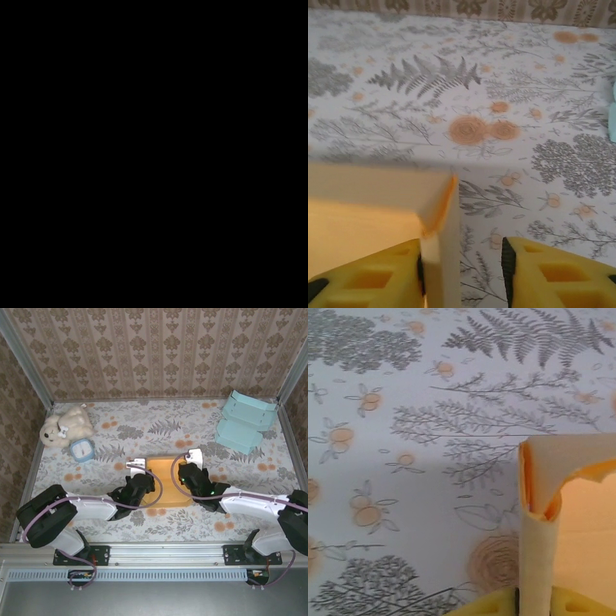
How far away from the viewer does the held wall at <537, 559> sit (centimetres)?
Roughly 6.6 cm

Quick one: the spot at <515, 359> or the spot at <499, 529>, which is farther out from the camera?
The spot at <515, 359>

Compute the depth of the spot at <571, 345> in camera coordinates. Measure in centimetres.
Roughly 32.9 cm

